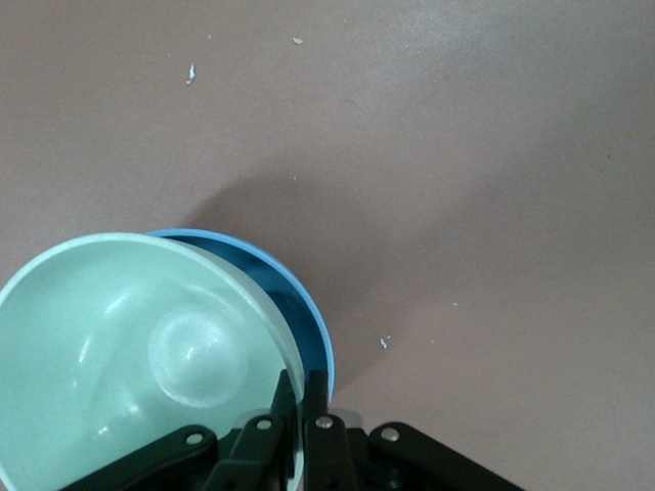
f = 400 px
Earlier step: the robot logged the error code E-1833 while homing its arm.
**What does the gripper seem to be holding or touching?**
The rim of the light green bowl.

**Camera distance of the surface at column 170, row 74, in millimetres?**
213

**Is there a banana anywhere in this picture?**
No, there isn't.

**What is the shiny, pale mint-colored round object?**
It's a light green bowl.

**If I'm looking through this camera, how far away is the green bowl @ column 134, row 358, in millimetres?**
198

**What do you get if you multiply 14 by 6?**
Multiplying 14 by 6 gives 84.

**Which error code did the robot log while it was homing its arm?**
The robot logged error code E-1833.

